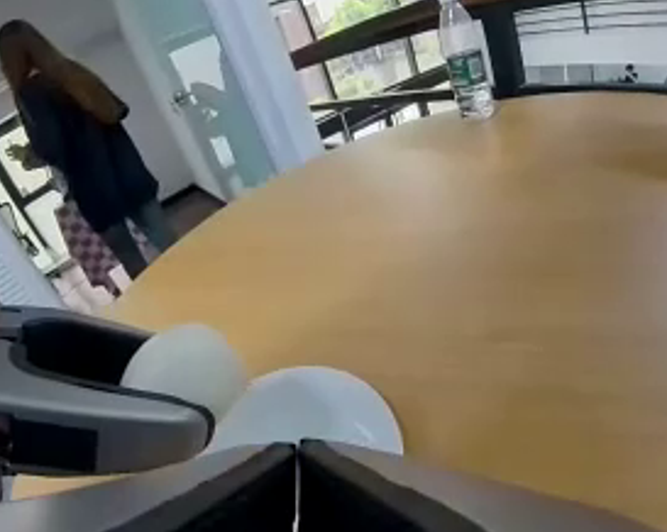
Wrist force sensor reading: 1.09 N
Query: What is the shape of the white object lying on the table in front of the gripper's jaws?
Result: It is round, like a shallow dish.
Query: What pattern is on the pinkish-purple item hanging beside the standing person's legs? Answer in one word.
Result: Checkered
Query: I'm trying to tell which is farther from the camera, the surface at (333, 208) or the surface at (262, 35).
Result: The surface at (262, 35)
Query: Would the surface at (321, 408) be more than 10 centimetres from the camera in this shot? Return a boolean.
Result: True
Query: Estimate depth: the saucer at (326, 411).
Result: About 23.2 centimetres
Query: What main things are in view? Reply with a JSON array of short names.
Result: ["table", "plastic bottle", "white dish", "rounded white object", "gripper", "person", "door", "windows", "railing"]
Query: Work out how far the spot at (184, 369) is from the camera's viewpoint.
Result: About 15.4 centimetres
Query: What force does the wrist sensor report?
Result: 1.09 N
